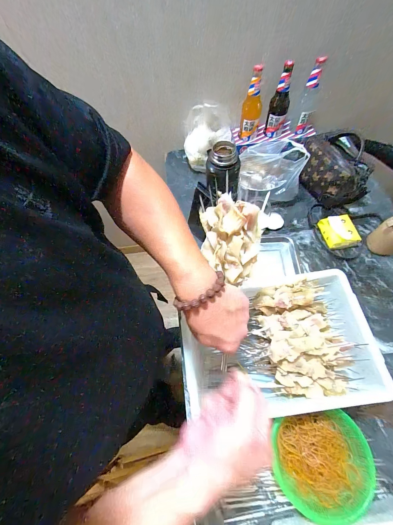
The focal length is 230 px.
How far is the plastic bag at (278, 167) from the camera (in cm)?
71.2
